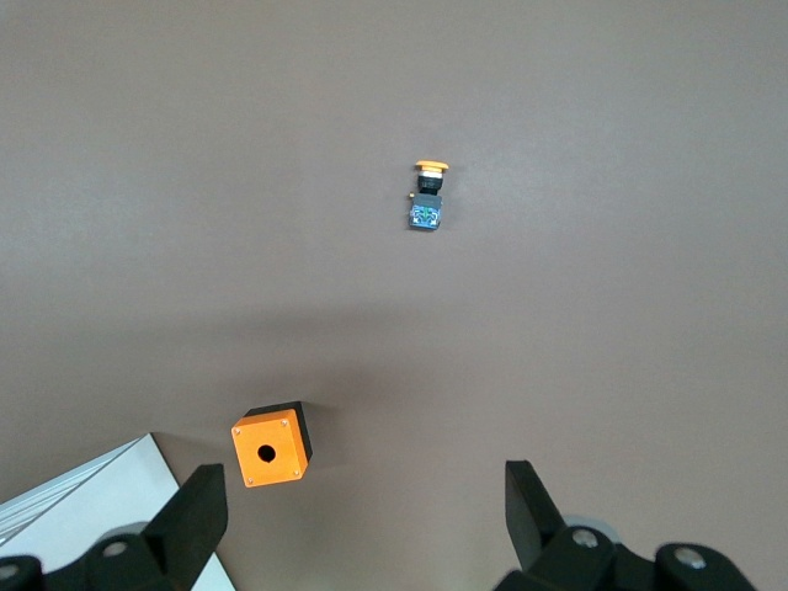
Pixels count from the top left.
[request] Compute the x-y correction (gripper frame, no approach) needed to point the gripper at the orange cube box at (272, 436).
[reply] left: 5.2 inches; down: 5.9 inches
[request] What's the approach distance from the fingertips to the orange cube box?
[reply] roughly 15.2 inches
